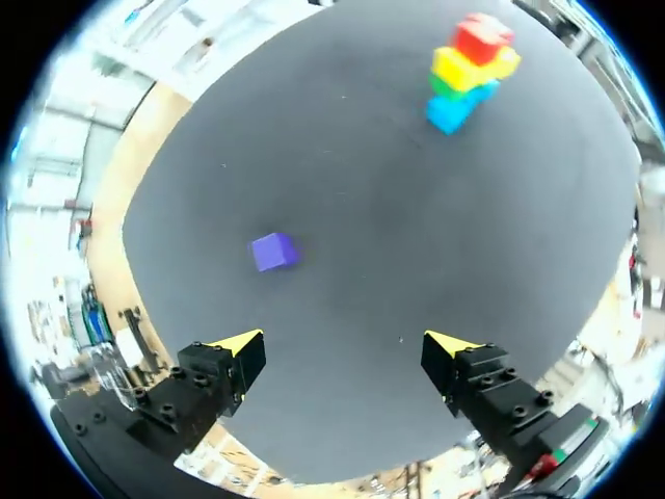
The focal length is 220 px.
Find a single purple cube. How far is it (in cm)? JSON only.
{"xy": [274, 252], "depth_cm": 19.1}
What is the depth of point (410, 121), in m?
0.194
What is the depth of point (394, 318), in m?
0.204
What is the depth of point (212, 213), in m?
0.236
